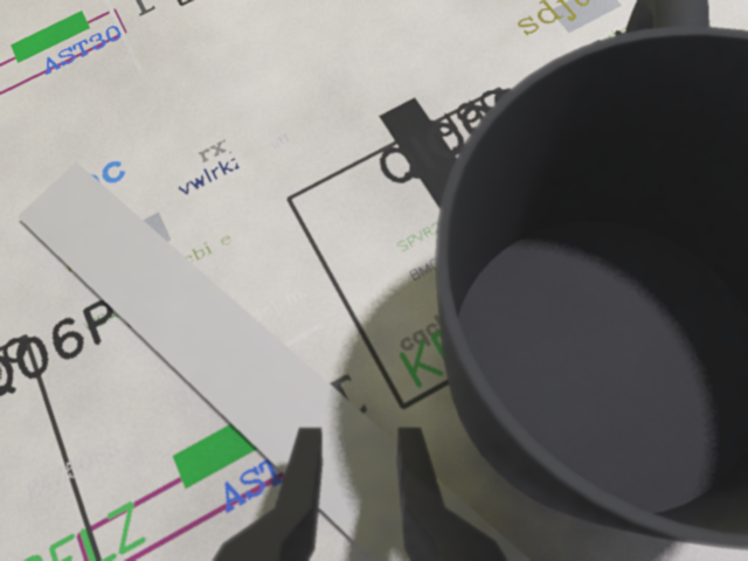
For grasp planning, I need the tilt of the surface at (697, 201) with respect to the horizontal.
88 degrees
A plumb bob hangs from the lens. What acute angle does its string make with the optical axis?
21 degrees
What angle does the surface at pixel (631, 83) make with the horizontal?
90 degrees
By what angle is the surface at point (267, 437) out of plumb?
90 degrees
